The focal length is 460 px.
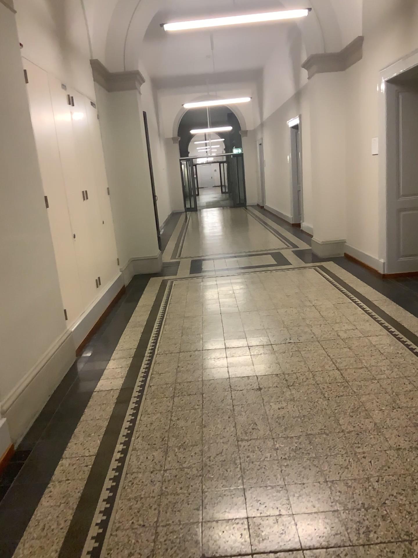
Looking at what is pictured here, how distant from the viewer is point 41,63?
407 cm

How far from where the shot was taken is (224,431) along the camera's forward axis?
2707 millimetres

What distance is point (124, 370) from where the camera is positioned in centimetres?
369

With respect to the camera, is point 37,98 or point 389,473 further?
point 37,98

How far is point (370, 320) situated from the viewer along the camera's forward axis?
4316mm

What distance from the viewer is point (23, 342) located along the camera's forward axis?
3090 millimetres

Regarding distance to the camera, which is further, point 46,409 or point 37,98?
point 37,98

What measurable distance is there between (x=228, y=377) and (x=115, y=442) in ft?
3.35

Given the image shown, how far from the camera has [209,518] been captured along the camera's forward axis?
205cm

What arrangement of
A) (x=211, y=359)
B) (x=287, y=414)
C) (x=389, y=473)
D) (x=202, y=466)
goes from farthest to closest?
1. (x=211, y=359)
2. (x=287, y=414)
3. (x=202, y=466)
4. (x=389, y=473)

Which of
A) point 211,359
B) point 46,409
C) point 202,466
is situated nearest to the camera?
point 202,466

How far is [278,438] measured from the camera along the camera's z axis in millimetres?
2596

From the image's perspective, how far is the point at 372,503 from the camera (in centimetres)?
205

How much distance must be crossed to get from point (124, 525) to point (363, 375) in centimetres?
193

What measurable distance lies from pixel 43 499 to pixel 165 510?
0.63 meters

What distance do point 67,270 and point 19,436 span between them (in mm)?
1799

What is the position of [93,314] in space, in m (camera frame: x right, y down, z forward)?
(-1.22, 0.44, 4.93)

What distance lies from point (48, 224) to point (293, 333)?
2.31m

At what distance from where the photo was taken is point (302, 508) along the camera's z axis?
6.76 ft

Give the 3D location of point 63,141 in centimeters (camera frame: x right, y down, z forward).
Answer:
(-143, -130, 457)

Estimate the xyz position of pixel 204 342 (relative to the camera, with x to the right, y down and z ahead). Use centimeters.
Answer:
(-3, 62, 416)

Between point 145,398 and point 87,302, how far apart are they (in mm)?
2026
